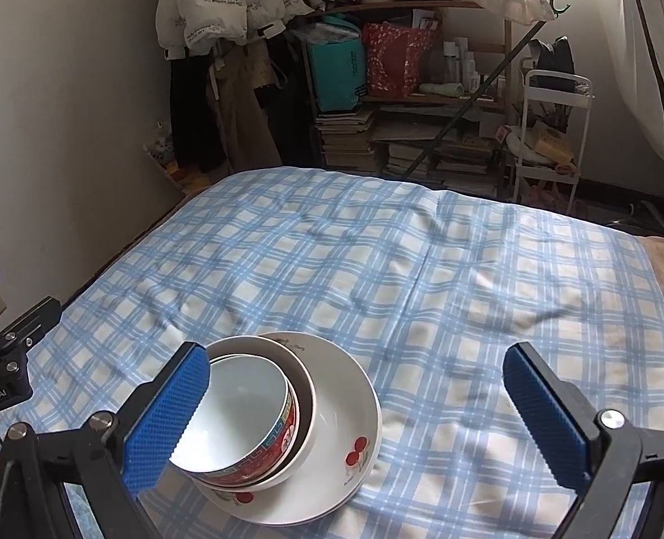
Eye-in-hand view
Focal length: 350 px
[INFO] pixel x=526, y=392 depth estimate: 3.4 in
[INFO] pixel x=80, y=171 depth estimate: 39.4 in
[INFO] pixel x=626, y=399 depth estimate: 9.4 in
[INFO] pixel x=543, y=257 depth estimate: 16.2 in
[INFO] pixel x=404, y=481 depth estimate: 9.9 in
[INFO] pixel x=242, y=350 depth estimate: 11.8 in
